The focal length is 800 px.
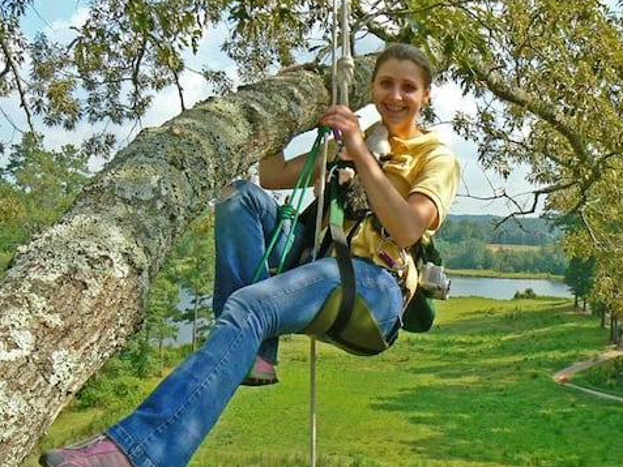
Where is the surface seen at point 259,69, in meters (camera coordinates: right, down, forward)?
(-0.37, -1.17, 5.73)

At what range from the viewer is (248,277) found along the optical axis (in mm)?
2088

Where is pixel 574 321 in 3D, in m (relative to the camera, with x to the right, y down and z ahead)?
(14.52, 4.88, 44.11)

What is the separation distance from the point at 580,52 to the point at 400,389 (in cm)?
2944

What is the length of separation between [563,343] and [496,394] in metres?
8.91

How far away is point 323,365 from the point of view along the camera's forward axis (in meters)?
36.4

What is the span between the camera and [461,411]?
96.1 ft

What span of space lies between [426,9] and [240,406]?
26087 mm

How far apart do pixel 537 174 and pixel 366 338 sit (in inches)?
215

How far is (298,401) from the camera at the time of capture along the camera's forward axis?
28.0 metres

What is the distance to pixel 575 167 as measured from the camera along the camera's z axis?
233 inches

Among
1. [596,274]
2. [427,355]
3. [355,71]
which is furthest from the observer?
[427,355]

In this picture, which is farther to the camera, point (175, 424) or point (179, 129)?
point (179, 129)

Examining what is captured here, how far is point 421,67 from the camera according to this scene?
2.17 meters

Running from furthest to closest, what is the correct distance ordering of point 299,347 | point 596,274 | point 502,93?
point 299,347
point 596,274
point 502,93

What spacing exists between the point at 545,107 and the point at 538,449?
67.6 ft

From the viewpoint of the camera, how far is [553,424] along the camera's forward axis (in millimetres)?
26281

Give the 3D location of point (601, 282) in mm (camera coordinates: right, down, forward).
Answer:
(2668, 451, 7333)

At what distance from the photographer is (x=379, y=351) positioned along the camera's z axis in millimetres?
2085

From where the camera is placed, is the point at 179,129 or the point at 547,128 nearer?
the point at 179,129

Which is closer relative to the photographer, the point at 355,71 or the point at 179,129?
the point at 179,129

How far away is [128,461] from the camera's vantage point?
143 centimetres

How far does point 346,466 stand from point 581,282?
24598 millimetres
